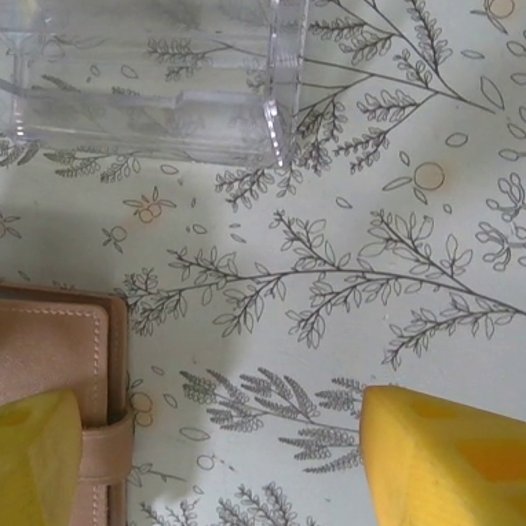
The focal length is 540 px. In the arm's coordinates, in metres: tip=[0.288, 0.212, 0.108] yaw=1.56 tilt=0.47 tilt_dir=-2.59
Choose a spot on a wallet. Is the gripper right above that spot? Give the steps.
Wallet: pixel (4, 342)
Where the gripper would land: (289, 299)
Offset right in the image ≈ -0.098 m
Offset up in the image ≈ -0.015 m
Image right, in the arm's axes = (cos(yaw), sin(yaw)) = (cos(1.56), sin(1.56)) = (0.011, 1.000)
Image up, in the arm's axes = (-sin(yaw), cos(yaw)) = (-1.000, 0.011)
Move = offset right * image right + offset up * image up = -0.098 * (0.011, 1.000) + (-0.015) * (-1.000, 0.011) = (0.014, -0.098) m
New position = tip + move = (0.288, 0.212) + (0.014, -0.098) = (0.302, 0.114) m
Length of the move = sqrt(0.014^2 + (-0.098)^2) = 0.099 m
Lined up (within 0.02 m)? 0.099 >= 0.02, so no
